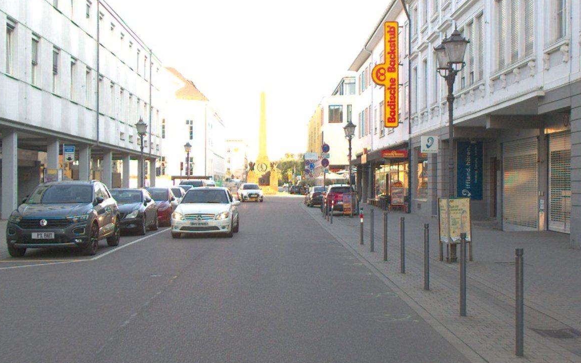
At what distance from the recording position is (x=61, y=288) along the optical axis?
1182cm

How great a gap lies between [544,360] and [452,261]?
9.03 m

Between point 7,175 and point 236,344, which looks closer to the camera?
point 236,344

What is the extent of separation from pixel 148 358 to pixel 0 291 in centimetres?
544

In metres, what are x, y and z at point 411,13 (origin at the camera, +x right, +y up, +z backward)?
(6.45, 8.50, -42.64)

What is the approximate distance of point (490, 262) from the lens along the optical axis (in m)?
16.0

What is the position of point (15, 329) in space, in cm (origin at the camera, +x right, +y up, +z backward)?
(-286, -147, -843)

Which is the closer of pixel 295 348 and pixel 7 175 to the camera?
pixel 295 348

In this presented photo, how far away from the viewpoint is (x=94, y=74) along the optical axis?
44519mm

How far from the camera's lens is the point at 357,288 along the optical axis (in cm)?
1180

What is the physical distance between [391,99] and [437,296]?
1379 inches

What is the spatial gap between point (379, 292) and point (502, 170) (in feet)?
71.8

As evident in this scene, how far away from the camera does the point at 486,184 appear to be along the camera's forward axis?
34739 millimetres

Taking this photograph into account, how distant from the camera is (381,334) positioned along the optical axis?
8.26 meters

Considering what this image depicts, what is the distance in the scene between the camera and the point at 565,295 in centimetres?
1126

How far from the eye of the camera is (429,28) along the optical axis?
1483 inches

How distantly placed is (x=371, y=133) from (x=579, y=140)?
4101 centimetres

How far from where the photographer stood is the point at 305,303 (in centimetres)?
1031

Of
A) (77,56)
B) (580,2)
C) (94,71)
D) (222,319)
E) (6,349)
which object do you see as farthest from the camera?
(94,71)

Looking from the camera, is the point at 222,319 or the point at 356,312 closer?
the point at 222,319

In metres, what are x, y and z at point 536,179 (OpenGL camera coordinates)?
(9.93, 0.09, -32.28)

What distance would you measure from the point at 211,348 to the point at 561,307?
497 cm

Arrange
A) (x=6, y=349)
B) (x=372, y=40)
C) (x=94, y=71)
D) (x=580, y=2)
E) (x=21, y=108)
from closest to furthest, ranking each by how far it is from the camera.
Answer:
(x=6, y=349), (x=580, y=2), (x=21, y=108), (x=94, y=71), (x=372, y=40)
